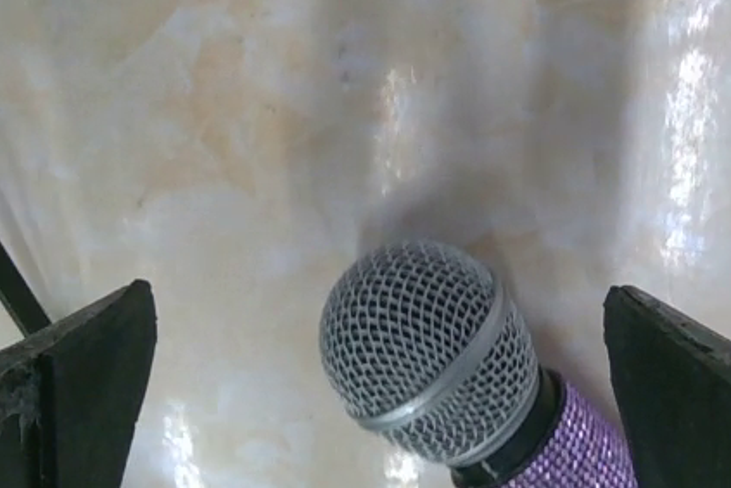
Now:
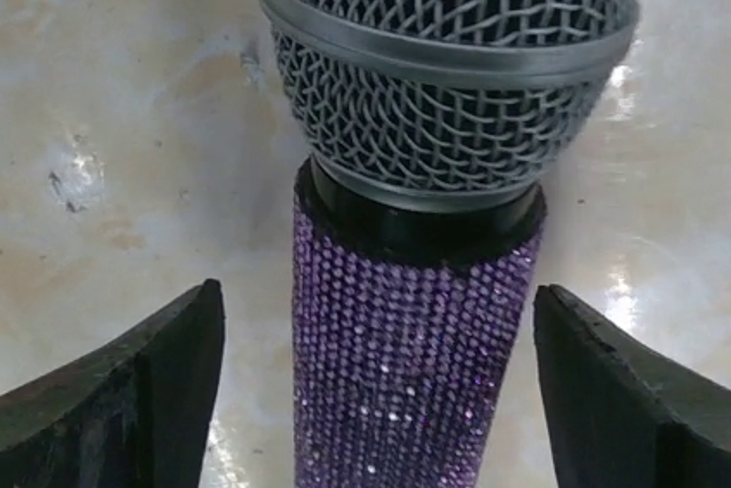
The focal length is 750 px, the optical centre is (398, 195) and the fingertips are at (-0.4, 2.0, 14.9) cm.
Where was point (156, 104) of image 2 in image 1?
[443, 0]
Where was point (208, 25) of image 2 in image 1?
out of view
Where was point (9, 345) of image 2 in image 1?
[243, 199]
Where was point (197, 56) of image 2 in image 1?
out of view
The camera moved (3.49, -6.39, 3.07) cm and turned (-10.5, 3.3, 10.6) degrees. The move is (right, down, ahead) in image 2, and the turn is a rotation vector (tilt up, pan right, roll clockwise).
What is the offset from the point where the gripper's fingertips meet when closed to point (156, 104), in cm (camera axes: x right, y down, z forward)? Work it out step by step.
In image 1: (443, 0)
Lens distortion: small
Without the rotation = (443, 0) rotated by (10.5, -3.3, -10.6) degrees = (349, -156)
Disparity in y = -156 - 104 = -260 px
Pixels from centre = -156 - 195 = -351 px
Depth = (focal length · move down - pixels from centre · move ahead) / disparity = (750 · (-6.39) - (-351) · 3.07) / (-260) = (-4792.5 - (-1077.57)) / (-260) = -3714.93 / (-260) = 14.3 cm
Right of the camera = (x - centre x) · depth / focal length = (156 - 398) · 14.3 / 750 = -4.6 cm
Down from the camera = (y - centre y) · depth / focal length = (104 - 195) · 14.3 / 750 = -1.7 cm
From the fingertips = (right, down, depth) - fingertips = (-4.6, -1.7, 14.3) - (-0.4, 2.0, 14.9) = (-4.2, -3.7, -0.6) cm
Between the fingers? no
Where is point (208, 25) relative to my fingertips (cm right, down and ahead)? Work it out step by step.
In image 1: out of view, so can't triangulate
Estimated depth ≈ 13.3 cm
Right of the camera = (x - centre x) · depth / focal length = (208 - 398) · 13.3 / 750 = -3.4 cm
Down from the camera = (y - centre y) · depth / focal length = (25 - 195) · 13.3 / 750 = -3.0 cm
From the fingertips = (right, down, depth) - fingertips = (-3.4, -3.0, 13.3) - (-0.4, 2.0, 14.9) = (-3.0, -5.0, -1.6) cm
Between the fingers? no
